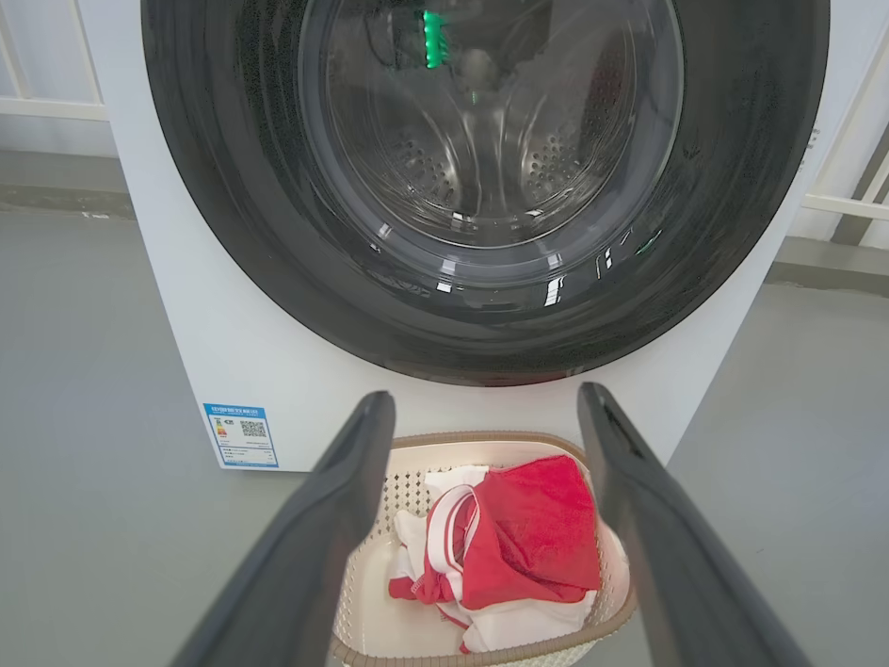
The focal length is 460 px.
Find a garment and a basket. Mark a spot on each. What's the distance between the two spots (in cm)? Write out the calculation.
Garment: pixel (497, 561), depth ≈ 38.2 cm
Basket: pixel (393, 632), depth ≈ 44.1 cm
Difference across the image ≈ 14.5 cm
Depth difference = 44.1 - 38.2 = 5.9 cm
Distance = √(difference across the image² + depth difference²) = √(14.5² + 5.9²) = 15.7 cm
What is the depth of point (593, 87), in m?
0.348
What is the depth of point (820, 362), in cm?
92.2
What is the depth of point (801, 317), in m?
1.072
